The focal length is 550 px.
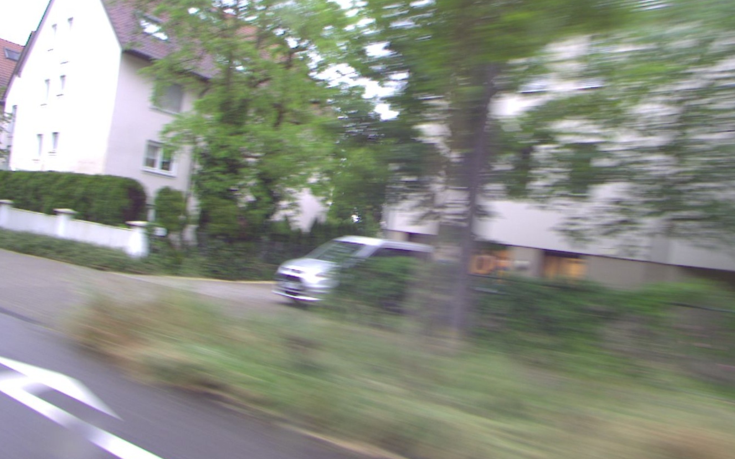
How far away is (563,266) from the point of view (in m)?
14.6

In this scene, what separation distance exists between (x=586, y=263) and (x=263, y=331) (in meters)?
9.61

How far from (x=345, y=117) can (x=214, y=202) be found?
814cm

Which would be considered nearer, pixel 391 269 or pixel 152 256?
pixel 391 269

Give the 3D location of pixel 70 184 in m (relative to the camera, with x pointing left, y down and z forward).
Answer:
(9.35, -1.35, 17.92)

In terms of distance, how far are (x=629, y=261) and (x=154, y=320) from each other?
11.4 metres

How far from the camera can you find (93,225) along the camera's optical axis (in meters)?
16.7

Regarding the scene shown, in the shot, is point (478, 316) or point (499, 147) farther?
point (499, 147)

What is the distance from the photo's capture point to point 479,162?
8.30m

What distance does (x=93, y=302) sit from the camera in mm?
6886

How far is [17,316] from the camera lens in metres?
7.91

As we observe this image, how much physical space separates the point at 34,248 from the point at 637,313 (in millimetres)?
16264

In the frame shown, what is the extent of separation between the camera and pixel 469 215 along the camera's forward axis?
8255 millimetres

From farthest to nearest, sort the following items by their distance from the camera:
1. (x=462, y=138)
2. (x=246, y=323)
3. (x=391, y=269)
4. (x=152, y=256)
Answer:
(x=152, y=256) > (x=462, y=138) > (x=391, y=269) > (x=246, y=323)

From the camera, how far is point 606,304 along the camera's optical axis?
7.87 meters

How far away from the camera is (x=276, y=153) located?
20.1 m

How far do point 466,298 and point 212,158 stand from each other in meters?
12.9

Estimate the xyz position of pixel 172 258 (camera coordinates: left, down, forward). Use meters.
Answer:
(5.54, 0.82, 15.94)

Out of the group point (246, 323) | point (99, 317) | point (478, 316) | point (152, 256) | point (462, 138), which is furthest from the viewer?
point (152, 256)

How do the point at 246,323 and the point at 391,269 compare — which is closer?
the point at 246,323

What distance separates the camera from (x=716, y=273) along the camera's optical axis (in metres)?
12.1

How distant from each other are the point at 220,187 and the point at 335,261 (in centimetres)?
912

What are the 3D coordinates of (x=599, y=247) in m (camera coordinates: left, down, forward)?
(-6.03, 0.46, 13.85)
